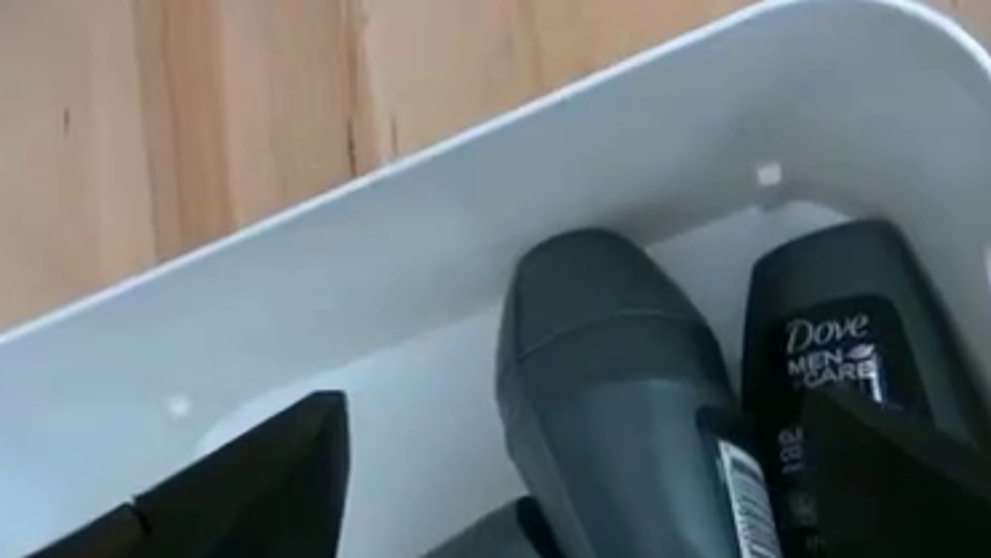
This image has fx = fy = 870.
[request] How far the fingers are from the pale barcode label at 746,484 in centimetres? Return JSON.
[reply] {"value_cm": 3.8}
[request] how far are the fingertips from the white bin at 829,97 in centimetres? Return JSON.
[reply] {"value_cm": 7.3}
